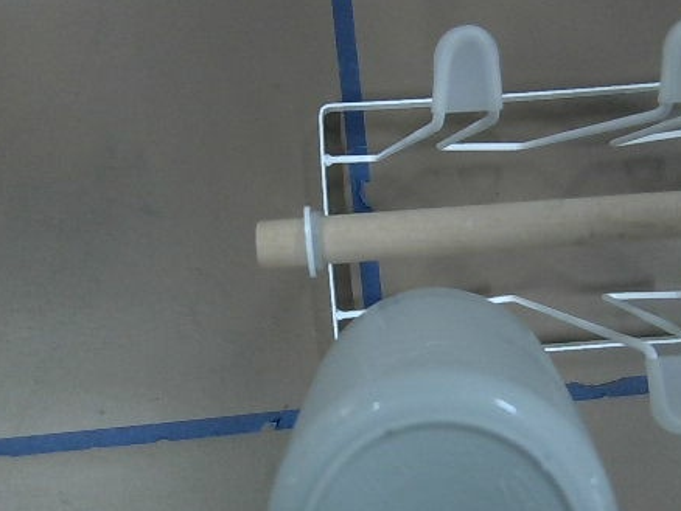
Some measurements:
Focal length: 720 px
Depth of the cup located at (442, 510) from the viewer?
12.2 cm

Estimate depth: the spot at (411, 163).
36.7 cm

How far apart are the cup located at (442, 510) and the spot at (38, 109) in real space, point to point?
32.6 cm

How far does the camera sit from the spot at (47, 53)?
37.4 cm

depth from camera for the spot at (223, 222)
37.3 cm

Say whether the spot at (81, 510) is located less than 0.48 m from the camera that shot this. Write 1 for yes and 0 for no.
1

